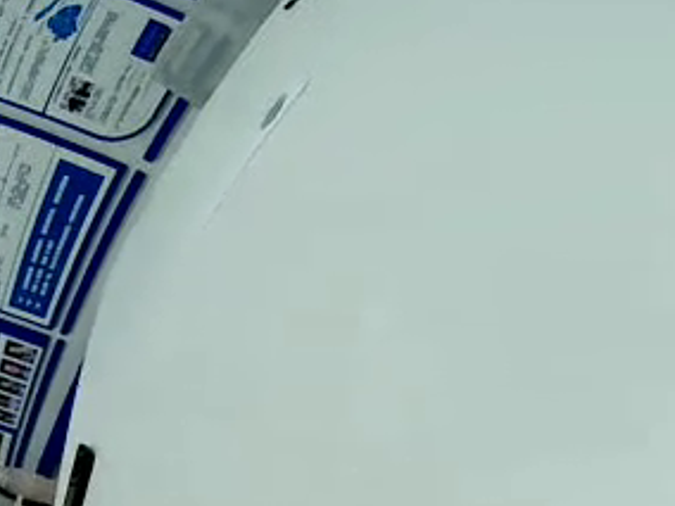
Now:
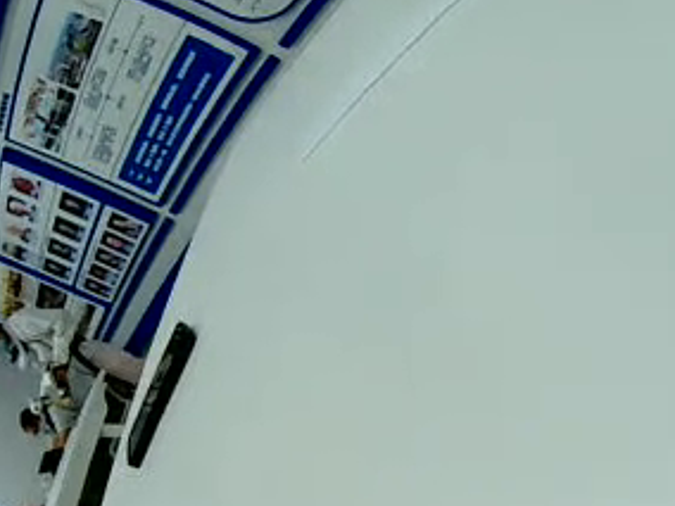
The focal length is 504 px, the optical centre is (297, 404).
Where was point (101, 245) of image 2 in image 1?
[0, 373]
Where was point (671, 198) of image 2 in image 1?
[315, 334]
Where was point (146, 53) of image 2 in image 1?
[23, 180]
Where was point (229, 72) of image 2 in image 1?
[101, 192]
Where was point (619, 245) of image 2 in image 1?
[291, 367]
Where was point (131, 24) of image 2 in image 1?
[8, 153]
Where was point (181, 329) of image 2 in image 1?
[82, 449]
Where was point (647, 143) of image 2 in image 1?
[312, 298]
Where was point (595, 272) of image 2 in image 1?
[281, 384]
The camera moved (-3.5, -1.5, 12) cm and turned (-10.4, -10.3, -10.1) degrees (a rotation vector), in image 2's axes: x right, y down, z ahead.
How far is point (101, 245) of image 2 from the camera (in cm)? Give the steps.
Same point in image 1: (0, 373)
Lens distortion: too large to triangulate
Depth by eye ≈ 292.3 cm
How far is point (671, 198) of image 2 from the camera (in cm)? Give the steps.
Same point in image 1: (315, 334)
Lens distortion: too large to triangulate
Depth by eye ≈ 9.0 cm
